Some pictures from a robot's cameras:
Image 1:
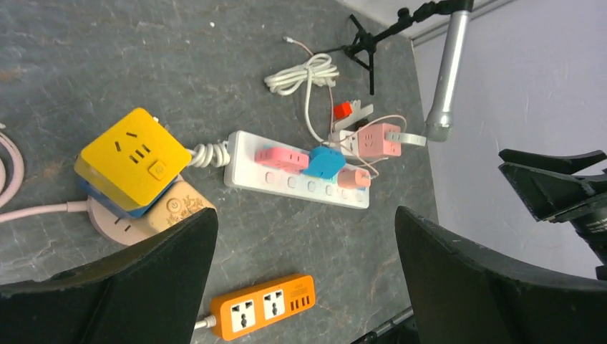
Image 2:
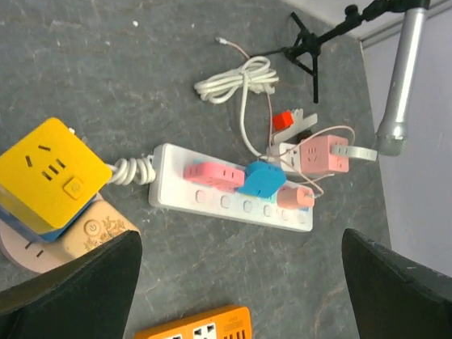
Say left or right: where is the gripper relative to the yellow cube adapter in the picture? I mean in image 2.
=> Right
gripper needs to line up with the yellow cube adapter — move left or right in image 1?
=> Left
